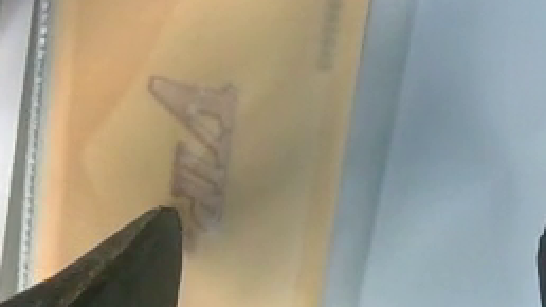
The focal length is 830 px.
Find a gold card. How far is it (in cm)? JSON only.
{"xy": [210, 1], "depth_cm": 15.3}
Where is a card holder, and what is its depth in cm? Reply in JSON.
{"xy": [521, 49], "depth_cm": 17.1}
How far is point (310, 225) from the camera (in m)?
0.168
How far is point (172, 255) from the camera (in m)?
0.144
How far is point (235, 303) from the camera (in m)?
0.168
